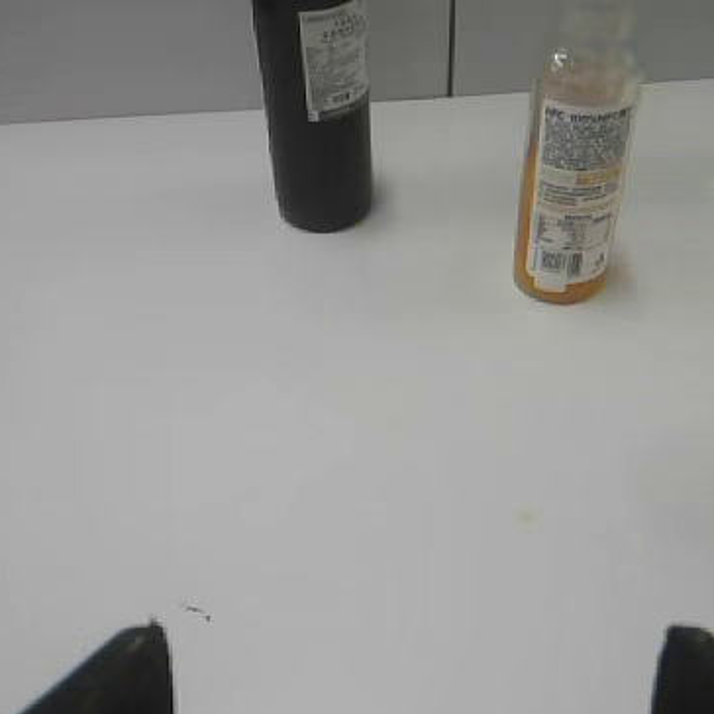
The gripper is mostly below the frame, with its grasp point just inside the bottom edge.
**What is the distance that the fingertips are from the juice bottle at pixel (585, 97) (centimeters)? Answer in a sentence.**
Distance from the claw tips to the juice bottle at pixel (585, 97) is estimated at 37.4 centimeters.

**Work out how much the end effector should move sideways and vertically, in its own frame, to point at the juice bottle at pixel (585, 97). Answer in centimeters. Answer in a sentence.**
The in-plane displacement from the gripper axis to the juice bottle at pixel (585, 97) amounts to 8.2 centimeters to the right and 6.5 centimeters up.

